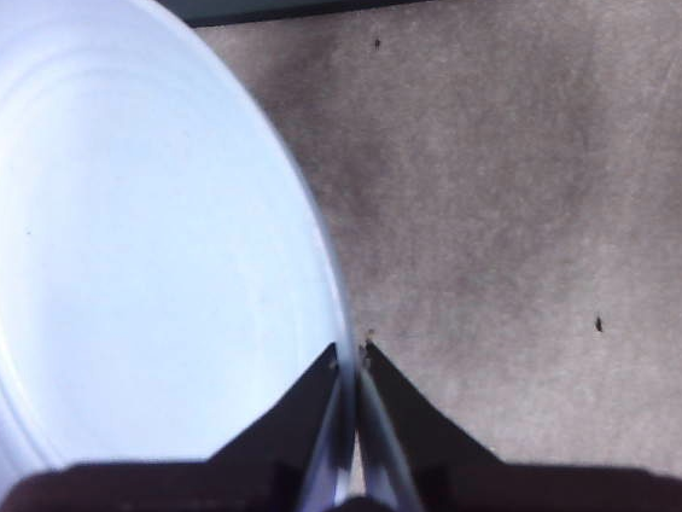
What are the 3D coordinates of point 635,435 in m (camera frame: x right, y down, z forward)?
(0.113, 0.069, 0.208)

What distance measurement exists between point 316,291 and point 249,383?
42mm

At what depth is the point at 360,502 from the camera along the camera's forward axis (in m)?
0.071

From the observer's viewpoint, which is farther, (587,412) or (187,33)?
(587,412)

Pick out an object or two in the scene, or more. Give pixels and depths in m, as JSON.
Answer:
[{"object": "blue-grey plate", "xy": [112, 240], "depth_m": 0.183}]

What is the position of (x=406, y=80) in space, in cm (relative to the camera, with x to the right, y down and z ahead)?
(3.1, -8.5, 26.1)

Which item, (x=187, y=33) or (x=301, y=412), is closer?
(x=301, y=412)

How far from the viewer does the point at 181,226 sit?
0.168 metres

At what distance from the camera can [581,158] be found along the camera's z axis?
0.222 meters

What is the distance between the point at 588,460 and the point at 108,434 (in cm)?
18.4

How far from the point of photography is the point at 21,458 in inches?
8.22

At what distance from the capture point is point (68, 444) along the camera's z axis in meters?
0.208

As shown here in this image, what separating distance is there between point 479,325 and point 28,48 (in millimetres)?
195

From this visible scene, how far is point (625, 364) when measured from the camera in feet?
0.693

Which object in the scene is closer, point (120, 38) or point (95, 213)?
point (120, 38)

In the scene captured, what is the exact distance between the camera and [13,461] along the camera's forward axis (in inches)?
8.19

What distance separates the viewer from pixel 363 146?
0.885ft

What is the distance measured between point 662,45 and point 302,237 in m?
0.169
